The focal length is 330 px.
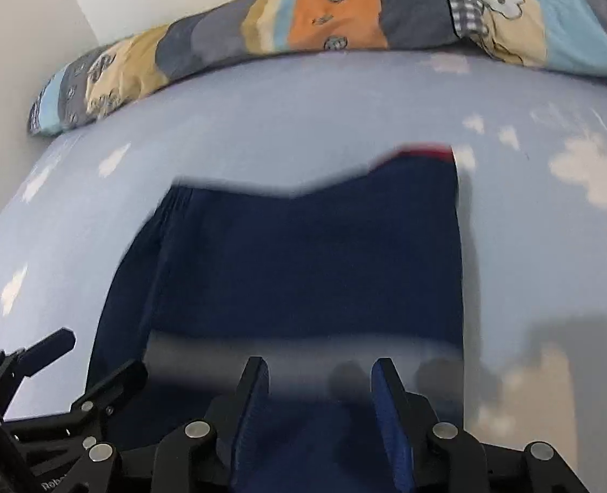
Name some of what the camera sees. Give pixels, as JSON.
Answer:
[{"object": "navy garment", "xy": [313, 265]}, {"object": "grey reflective band", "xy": [227, 359]}]

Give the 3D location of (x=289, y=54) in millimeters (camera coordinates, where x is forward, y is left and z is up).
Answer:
(576, 29, 380)

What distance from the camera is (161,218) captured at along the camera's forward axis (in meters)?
0.271

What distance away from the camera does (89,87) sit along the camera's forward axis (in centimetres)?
67.1

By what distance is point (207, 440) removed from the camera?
67 mm

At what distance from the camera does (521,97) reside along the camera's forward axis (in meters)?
0.346

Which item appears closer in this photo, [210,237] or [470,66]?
[210,237]

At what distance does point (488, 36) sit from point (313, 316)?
1.681 feet

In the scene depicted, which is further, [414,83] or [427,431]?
[414,83]

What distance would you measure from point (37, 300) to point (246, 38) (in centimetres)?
57.1

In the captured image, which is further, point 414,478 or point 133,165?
point 133,165

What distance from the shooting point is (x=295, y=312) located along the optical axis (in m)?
0.193

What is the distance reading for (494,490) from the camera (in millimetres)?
54

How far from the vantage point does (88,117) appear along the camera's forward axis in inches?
28.30

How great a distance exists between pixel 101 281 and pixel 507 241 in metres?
0.411

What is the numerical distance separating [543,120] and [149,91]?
782 millimetres

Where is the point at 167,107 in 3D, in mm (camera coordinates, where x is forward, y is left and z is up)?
(586, 272, 282)

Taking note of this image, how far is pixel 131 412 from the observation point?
18.2cm
